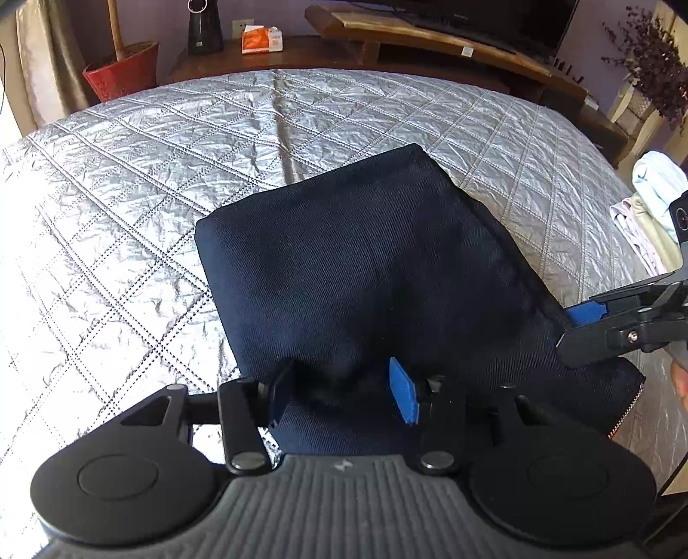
### What's the range from the camera to the point at (344, 299)? Measure in millimeters. Answer in JSON.
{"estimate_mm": 155}

### Find the real distance, not the image one, between the point at (492, 136) and the point at (333, 247). Measure in millimeters. Answer in JSON.
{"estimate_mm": 346}

### What distance separates the point at (207, 93) from the camera? Measure in millimeters. Answer in JSON.
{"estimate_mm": 335}

### Distance from the point at (538, 348) to the point at (311, 265)? Measure in millimeters. Answer in JSON.
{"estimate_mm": 137}

### Less than 120 mm between the lens and the point at (333, 247)? Answer in JSON.
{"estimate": false}

